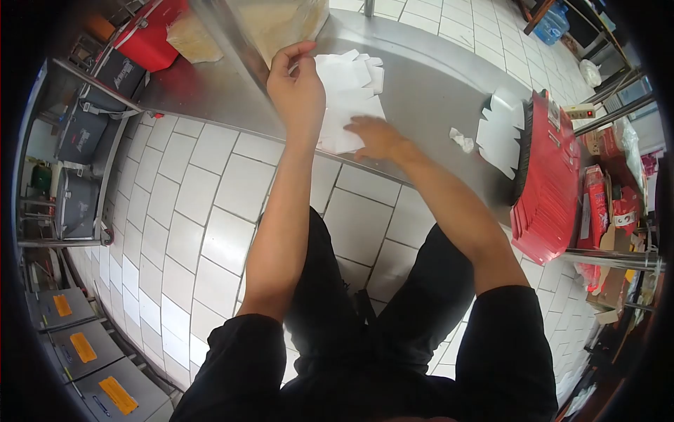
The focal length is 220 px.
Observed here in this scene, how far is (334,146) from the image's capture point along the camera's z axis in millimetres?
500

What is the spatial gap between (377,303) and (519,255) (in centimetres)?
62.7

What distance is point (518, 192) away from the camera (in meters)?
0.49

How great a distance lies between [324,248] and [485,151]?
516mm

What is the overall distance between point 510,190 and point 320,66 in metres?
0.67

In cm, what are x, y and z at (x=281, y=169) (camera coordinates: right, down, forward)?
(-7.5, -4.5, 25.5)

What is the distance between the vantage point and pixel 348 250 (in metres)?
0.67

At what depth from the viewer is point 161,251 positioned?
2.292 feet

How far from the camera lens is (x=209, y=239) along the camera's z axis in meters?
0.69

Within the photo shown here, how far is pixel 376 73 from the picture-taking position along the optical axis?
0.53m

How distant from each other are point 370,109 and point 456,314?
0.51 meters

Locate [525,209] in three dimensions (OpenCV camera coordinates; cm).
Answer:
(44.9, 0.9, 39.0)

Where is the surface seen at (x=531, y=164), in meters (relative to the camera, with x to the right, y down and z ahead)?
(0.481, -0.106, 0.385)

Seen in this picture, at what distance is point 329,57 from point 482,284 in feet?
2.19

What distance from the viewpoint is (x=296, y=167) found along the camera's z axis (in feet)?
0.83

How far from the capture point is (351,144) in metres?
0.51

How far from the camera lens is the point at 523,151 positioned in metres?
0.50
